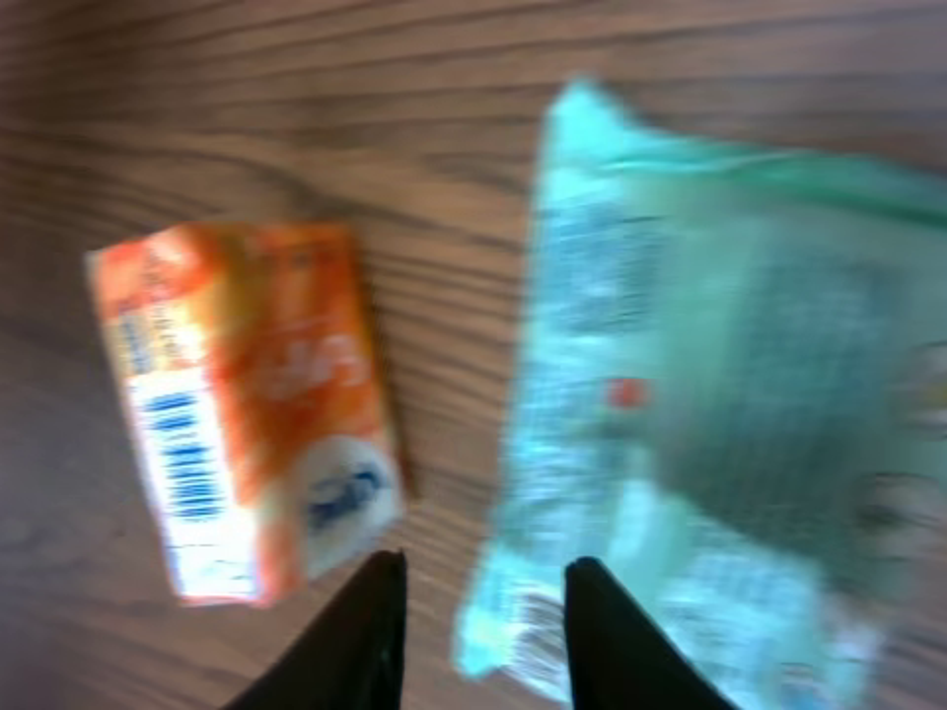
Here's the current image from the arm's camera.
Input: Once the picture is given a quarter turn to the left, is the teal packet at [794, 306] positioned lower or higher than the orange snack packet at [227, 298]?
Output: higher
Input: If this photo were flipped left to right, which half would the orange snack packet at [227, 298] appear in, right or left?
Output: right
Input: Right or left: which direction should I push the teal packet at [794, 306] to widen its gap from the photo's centre line?
Output: right
